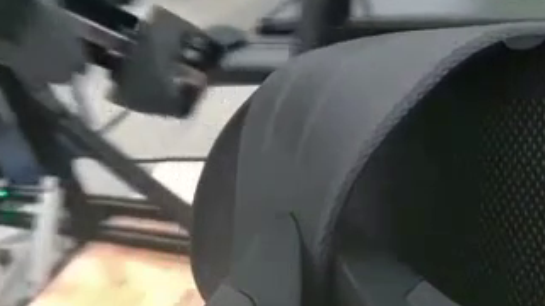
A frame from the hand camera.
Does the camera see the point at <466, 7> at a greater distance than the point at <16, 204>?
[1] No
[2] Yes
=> [1]
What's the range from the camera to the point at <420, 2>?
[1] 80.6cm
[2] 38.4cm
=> [1]
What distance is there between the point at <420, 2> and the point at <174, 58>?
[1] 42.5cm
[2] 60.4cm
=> [2]
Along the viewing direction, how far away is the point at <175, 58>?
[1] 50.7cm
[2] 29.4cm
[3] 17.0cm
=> [2]
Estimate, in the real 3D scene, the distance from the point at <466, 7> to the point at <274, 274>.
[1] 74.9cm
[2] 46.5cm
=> [1]
